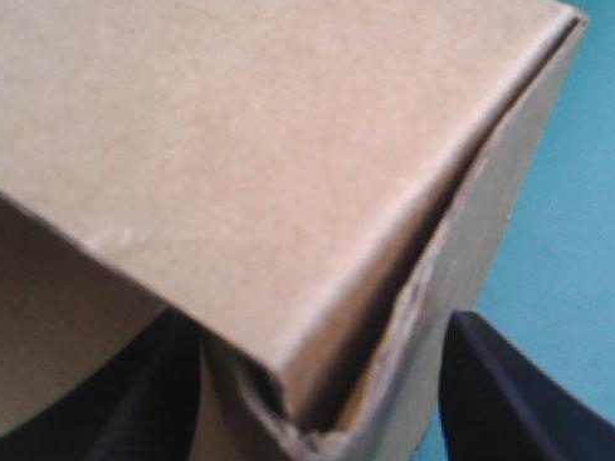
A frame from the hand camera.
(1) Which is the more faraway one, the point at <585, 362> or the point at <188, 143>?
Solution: point at <585, 362>
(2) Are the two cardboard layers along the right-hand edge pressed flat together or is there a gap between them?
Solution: There is a gap between the two layers.
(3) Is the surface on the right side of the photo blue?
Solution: Yes, it is blue.
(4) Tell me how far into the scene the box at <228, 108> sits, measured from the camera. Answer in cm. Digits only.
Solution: 10.1
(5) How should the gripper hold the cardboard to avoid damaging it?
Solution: Grip gently so it doesn't crush.
